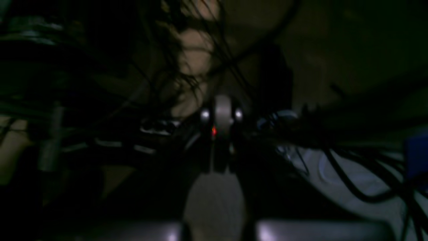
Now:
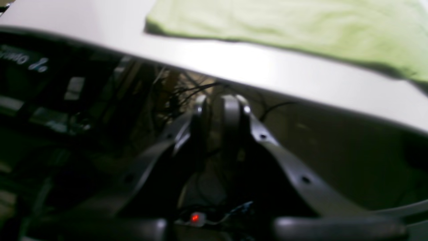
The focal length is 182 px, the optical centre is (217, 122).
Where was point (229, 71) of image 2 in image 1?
out of view
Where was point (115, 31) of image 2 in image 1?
out of view
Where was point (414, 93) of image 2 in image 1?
out of view
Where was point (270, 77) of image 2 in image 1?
out of view
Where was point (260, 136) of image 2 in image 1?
on the gripper
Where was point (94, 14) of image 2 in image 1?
out of view
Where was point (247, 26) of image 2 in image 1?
out of view
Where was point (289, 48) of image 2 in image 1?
out of view
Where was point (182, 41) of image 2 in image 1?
out of view
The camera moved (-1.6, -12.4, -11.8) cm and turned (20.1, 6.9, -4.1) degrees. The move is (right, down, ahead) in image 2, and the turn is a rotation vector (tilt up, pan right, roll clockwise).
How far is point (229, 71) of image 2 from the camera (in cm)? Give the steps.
Same point in image 1: out of view, so can't triangulate
Depth: about 21.3 cm
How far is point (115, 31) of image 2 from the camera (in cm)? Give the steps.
Same point in image 1: out of view, so can't triangulate
Depth: about 21.7 cm
